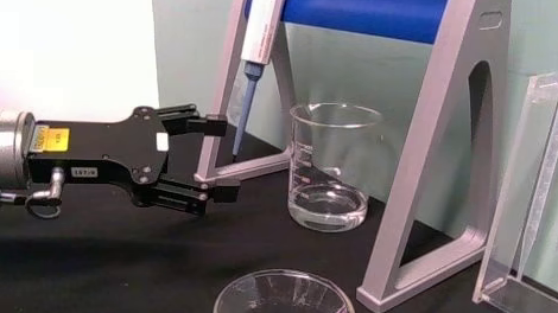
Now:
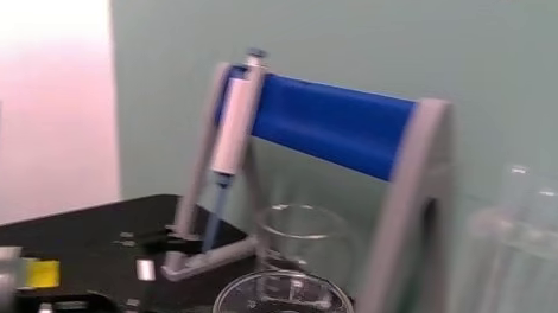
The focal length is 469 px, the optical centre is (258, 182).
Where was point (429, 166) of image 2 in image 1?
[481, 19]
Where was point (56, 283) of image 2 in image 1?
[68, 148]
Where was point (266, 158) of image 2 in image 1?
[302, 63]
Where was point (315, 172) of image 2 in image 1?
[354, 72]
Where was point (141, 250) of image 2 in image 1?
[159, 125]
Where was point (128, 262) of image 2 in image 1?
[144, 133]
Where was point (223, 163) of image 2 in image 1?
[252, 52]
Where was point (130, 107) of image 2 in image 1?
[166, 32]
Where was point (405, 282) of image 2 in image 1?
[451, 184]
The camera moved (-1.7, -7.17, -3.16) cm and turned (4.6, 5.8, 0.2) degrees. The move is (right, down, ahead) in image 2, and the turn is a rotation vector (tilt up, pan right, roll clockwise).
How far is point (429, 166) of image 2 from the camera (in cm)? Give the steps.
Same point in image 1: (481, 19)
Lens distortion: small
Corrected for the turn = (481, 19) rotated by (-4.6, -5.8, -0.2) degrees = (420, 65)
Parallax in y = 65 - 166 = -101 px
Pixels from centre = 65 - 182 = -117 px
Depth = (focal length × move down - pixels from centre × move ahead) / parallax = (469 × (-7.17) - (-117) × (-3.16)) / (-101) = (-3362.73 - 369.72) / (-101) = -3732.45 / (-101) = 37.0 cm
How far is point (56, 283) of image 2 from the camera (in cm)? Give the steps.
Same point in image 1: (68, 148)
Lens distortion: small
Corrected for the turn = (68, 148) rotated by (-4.6, -5.8, -0.2) degrees = (11, 186)
Parallax in y = 186 - 283 = -97 px
Pixels from centre = 186 - 182 = 4 px
Depth = (focal length × move down - pixels from centre × move ahead) / parallax = (469 × (-7.17) - 4 × (-3.16)) / (-97) = (-3362.73 - (-12.64)) / (-97) = -3350.09 / (-97) = 34.5 cm
